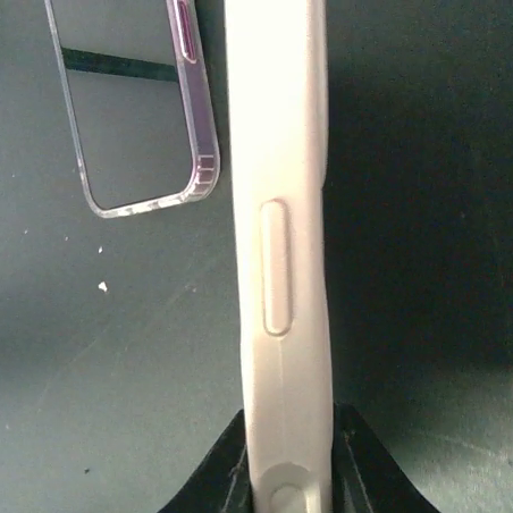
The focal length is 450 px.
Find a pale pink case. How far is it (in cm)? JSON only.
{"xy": [278, 227], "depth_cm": 6.2}
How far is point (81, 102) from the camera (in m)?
0.180
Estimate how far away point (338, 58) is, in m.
0.118
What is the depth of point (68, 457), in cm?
27.9
